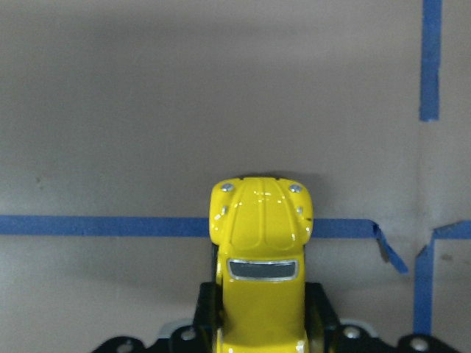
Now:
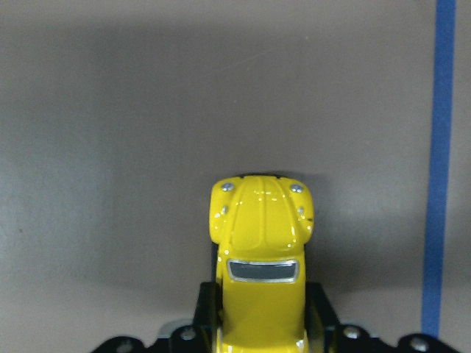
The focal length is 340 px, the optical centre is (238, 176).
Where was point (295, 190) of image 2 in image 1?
moved
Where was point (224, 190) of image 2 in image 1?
moved
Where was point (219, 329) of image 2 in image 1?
moved
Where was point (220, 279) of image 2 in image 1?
moved
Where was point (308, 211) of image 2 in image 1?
moved
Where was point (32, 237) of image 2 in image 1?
out of view
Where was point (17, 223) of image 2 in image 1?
out of view
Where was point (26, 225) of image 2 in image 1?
out of view
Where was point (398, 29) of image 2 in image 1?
[380, 288]
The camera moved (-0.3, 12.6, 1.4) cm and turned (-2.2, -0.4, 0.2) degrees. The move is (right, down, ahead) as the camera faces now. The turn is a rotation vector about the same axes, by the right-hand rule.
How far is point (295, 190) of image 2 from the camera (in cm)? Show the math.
Match in image 1: it moved, so can't triangulate
Depth ≈ 15.4 cm
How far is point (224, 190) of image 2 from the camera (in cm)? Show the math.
Match in image 1: it moved, so can't triangulate
Depth ≈ 15.6 cm
